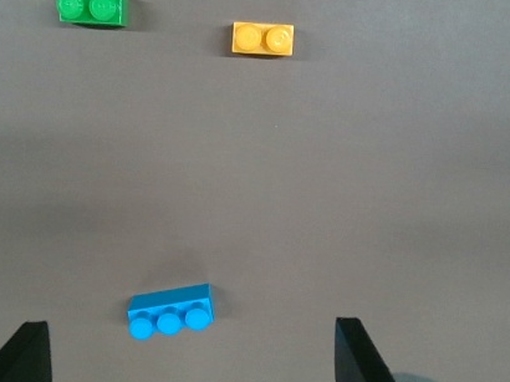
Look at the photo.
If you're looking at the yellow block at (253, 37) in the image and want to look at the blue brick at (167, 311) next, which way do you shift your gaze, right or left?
left
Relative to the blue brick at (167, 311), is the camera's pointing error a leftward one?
no
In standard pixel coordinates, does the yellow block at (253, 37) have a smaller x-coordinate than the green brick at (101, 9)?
no
